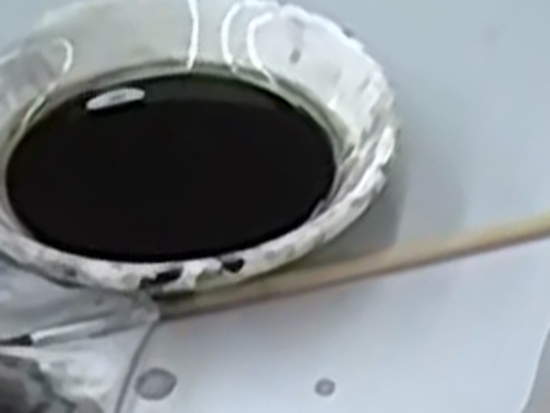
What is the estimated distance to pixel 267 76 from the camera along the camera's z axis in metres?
0.347

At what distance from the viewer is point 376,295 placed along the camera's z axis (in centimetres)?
30.7

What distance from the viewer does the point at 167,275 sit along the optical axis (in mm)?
281

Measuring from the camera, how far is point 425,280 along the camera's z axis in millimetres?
310

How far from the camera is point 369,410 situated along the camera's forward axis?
291 millimetres

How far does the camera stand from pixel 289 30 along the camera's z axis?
34.4 cm

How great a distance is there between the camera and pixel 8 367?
11.15 inches

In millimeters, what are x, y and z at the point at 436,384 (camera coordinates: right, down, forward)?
(32, 36, 297)

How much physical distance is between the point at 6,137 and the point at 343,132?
0.238ft

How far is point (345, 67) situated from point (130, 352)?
83 millimetres

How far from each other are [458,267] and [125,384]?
0.244ft

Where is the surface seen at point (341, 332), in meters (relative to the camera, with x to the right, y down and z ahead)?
(0.014, 0.025, 0.301)

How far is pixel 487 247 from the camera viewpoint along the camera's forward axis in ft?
1.058

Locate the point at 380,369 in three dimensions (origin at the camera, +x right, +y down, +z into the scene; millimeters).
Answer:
(21, 32, 297)

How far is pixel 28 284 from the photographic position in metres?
0.295
